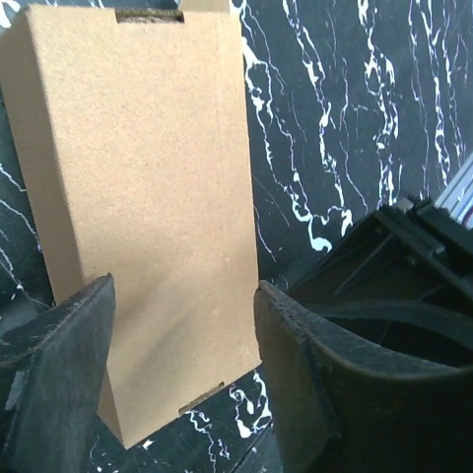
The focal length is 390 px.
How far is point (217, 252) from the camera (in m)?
0.19
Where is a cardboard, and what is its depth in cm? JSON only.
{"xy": [125, 101], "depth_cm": 14.5}
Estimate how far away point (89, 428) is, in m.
0.11
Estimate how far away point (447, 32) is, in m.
0.43
